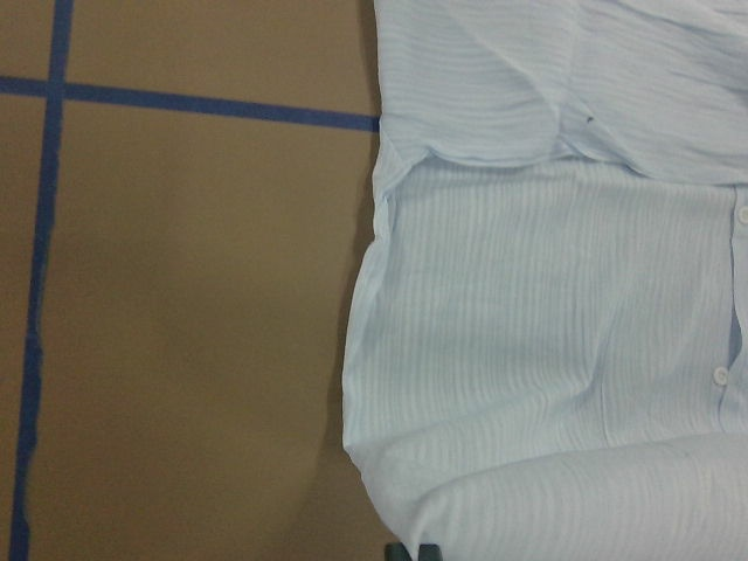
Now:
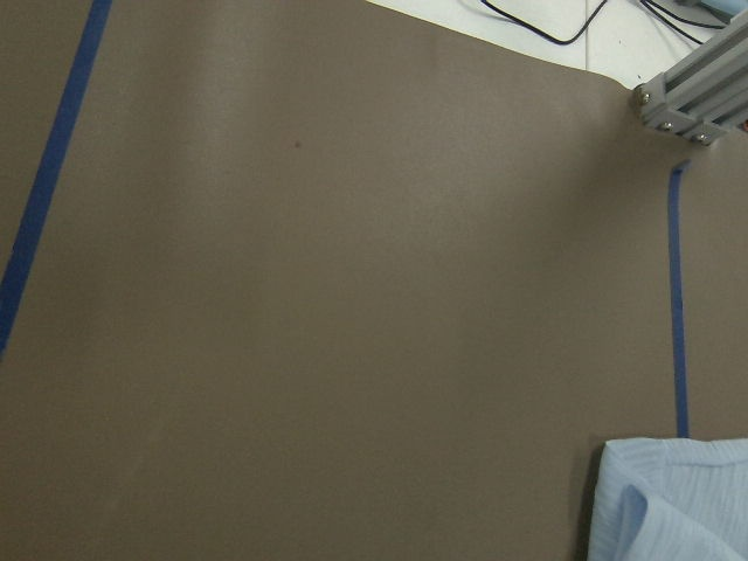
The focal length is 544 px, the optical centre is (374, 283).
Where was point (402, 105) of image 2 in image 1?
out of view
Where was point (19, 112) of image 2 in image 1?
out of view
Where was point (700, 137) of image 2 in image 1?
out of view
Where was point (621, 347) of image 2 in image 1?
out of view
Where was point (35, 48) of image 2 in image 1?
out of view
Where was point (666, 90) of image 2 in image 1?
out of view
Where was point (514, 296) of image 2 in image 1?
out of view
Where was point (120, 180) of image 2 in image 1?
out of view
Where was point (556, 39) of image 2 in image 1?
out of view
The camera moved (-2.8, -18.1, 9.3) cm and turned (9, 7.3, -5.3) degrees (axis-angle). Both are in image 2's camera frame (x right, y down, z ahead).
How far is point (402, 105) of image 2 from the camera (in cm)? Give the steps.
Same point in image 1: out of view, so can't triangulate
Depth ≈ 35.0 cm
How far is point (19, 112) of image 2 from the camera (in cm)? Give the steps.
Same point in image 1: out of view, so can't triangulate
Depth ≈ 27.5 cm
